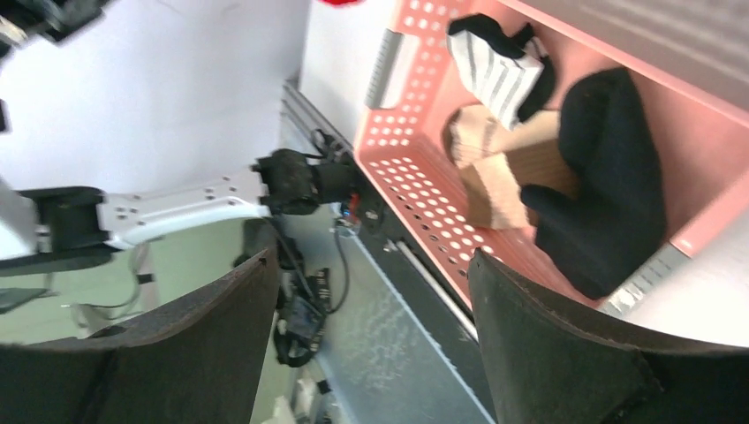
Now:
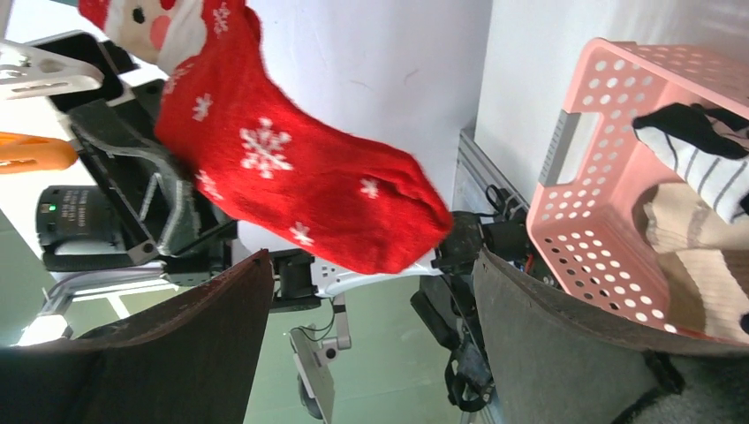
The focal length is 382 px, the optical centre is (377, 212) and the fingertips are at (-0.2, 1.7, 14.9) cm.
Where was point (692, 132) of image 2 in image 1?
[487, 30]
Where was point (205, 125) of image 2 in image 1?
out of view
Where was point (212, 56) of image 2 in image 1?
out of view
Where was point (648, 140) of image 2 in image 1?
[457, 54]
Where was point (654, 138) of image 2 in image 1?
[461, 51]
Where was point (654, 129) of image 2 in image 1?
[464, 35]
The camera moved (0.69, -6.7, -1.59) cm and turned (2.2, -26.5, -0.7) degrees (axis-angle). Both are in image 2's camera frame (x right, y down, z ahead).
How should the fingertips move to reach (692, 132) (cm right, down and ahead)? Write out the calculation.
In image 1: (487, 30)
Lens distortion: small
Without the rotation = (487, 30) rotated by (-2.2, 26.5, 0.7) degrees = (725, -1)
Shift in y = -1 - 132 = -133 px
Pixels from centre = -1 - 212 = -213 px
Depth = (focal length · move down - pixels from centre · move ahead) / shift = (382 · (-6.7) - (-213) · (-1.59)) / (-133) = (-2559.4 - 338.67) / (-133) = -2898.07 / (-133) = 21.8 cm
Right of the camera ≈ 18.2 cm
Down from the camera ≈ -4.6 cm
Offset = (right, down, depth) - fingertips = (18.2, -4.6, 21.8) - (-0.2, 1.7, 14.9) = (18.4, -6.3, 6.9) cm
Would the fingertips close on that exact spot? no
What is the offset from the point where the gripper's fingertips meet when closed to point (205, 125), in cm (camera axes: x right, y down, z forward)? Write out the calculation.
In image 1: out of view, so can't triangulate
Estimated depth ≈ 15.4 cm
Right of the camera = (x - centre x) · depth / focal length = (205 - 377) · 15.4 / 382 = -6.9 cm
Down from the camera = (y - centre y) · depth / focal length = (125 - 212) · 15.4 / 382 = -3.5 cm
Offset = (right, down, depth) - fingertips = (-6.9, -3.5, 15.4) - (-0.2, 1.7, 14.9) = (-6.7, -5.2, 0.5) cm
Would the fingertips close on that exact spot? no
